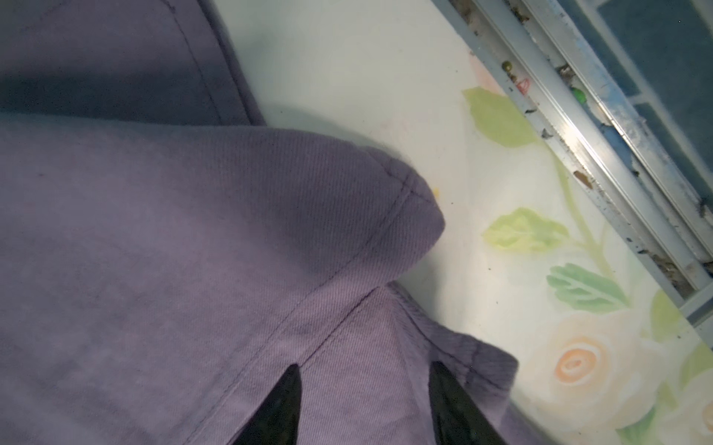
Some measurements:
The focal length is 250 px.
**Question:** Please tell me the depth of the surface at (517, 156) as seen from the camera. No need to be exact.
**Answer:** Approx. 12 cm

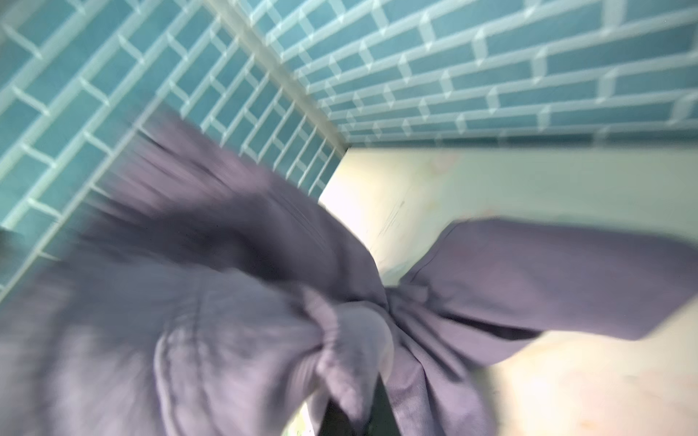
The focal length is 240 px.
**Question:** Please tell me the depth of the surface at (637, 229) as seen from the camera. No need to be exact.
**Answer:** Approx. 27 cm

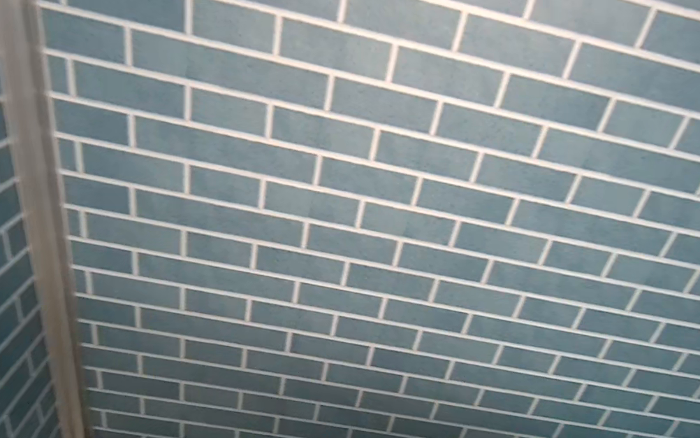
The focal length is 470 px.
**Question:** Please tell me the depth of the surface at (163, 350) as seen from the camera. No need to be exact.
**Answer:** Approx. 67 cm

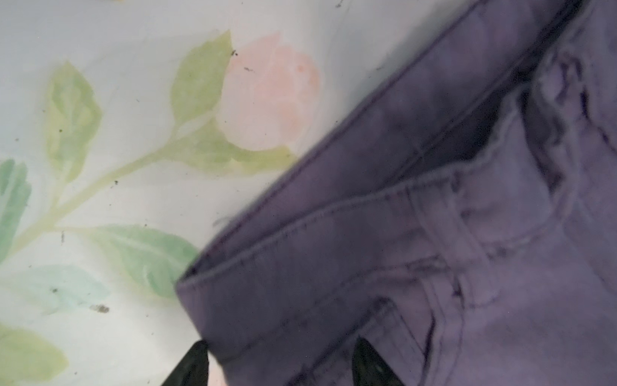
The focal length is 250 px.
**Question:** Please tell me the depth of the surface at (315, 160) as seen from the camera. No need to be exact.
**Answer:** Approx. 11 cm

